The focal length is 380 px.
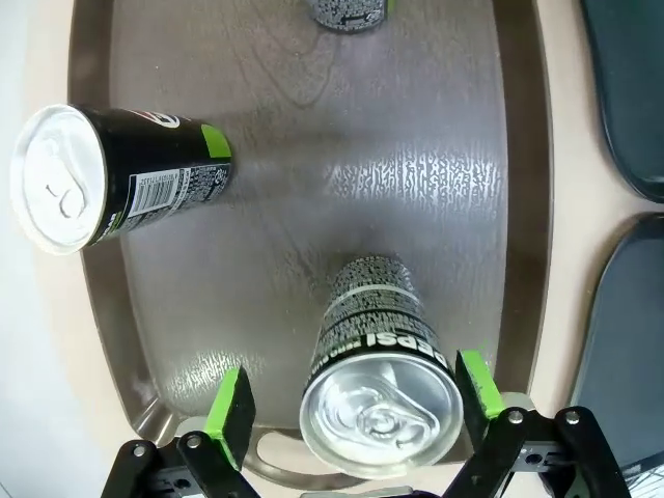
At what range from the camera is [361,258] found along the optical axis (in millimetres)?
217

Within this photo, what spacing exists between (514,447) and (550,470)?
2.1cm

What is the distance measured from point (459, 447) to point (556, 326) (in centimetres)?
11.0

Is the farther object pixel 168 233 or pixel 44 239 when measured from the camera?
pixel 168 233

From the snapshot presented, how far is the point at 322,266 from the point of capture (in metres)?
0.22

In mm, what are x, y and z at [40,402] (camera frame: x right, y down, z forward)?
(-315, 160, 296)

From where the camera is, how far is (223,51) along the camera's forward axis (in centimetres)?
19.4

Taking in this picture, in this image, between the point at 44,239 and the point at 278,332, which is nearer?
the point at 44,239

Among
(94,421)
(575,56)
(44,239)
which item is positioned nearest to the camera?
(44,239)

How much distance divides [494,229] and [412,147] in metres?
0.07

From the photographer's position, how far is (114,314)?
0.758ft

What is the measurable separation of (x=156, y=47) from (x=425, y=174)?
0.19m

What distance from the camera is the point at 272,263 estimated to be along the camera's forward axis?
22.4 cm

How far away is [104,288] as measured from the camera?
0.22 meters

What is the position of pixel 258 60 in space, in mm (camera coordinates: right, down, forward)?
(-42, -111, 194)

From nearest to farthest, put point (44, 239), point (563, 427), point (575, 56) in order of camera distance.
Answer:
point (563, 427) → point (44, 239) → point (575, 56)

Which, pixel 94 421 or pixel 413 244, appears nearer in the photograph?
pixel 413 244

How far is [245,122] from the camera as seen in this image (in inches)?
8.02

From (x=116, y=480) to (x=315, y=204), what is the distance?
0.17 m

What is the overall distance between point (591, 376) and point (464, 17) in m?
0.27

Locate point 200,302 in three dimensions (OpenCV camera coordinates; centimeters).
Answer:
(-8.6, 3.1, 23.6)

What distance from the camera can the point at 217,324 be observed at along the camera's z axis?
0.24 meters

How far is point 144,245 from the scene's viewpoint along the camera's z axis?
22.9 centimetres
